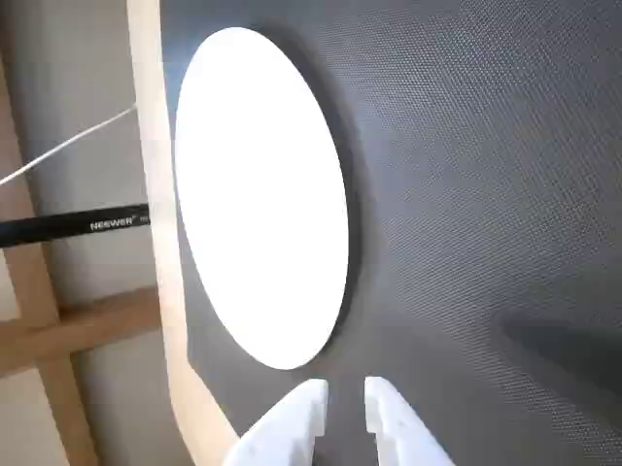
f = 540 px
depth reading for the spot at [493, 314] (inches): 5.8
lens-to-spot at [483, 294] distance (inches): 5.9
the spot at [537, 309] distance to camera (inches): 5.4
